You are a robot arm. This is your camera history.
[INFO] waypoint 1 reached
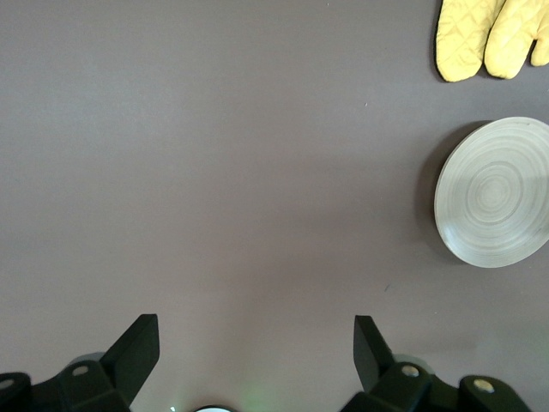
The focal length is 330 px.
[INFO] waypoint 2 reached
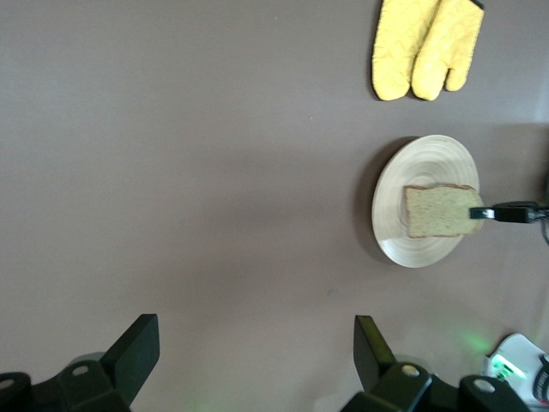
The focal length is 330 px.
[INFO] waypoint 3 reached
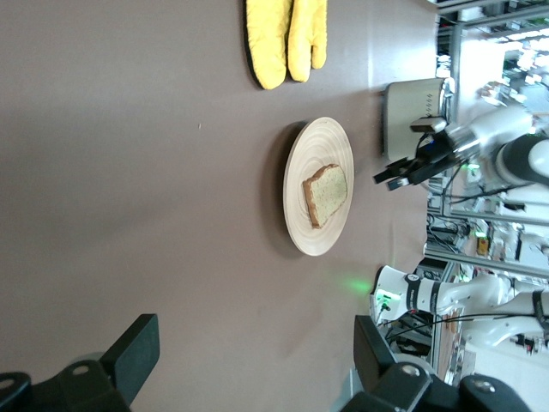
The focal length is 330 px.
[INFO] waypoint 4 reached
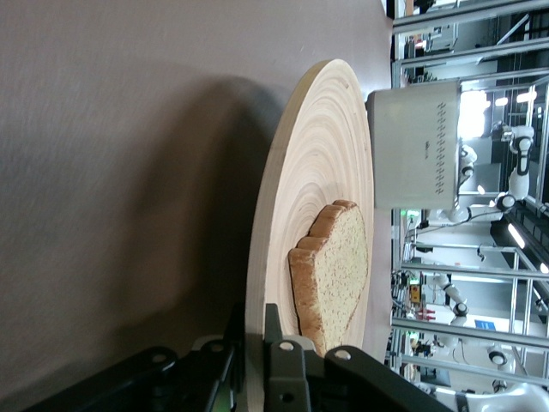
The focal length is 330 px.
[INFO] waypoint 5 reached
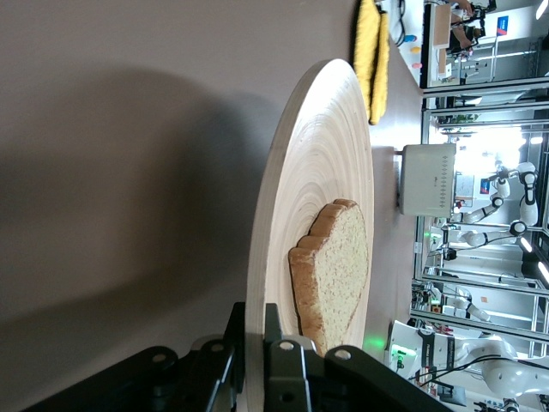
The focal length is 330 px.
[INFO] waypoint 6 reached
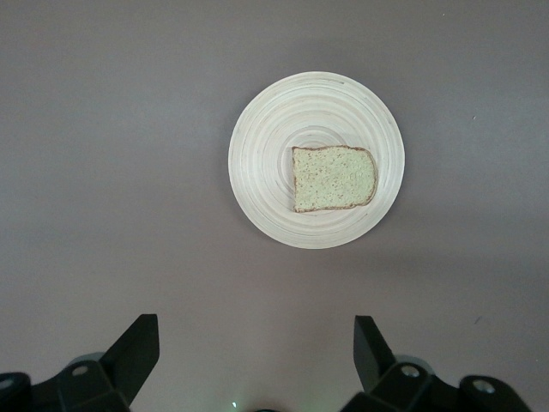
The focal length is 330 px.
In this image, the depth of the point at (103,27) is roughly 60 cm.
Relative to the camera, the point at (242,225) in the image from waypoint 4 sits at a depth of 22 cm.
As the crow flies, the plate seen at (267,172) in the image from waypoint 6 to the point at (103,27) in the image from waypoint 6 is 40 cm.
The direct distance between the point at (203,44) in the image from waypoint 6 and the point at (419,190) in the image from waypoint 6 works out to 47 cm.
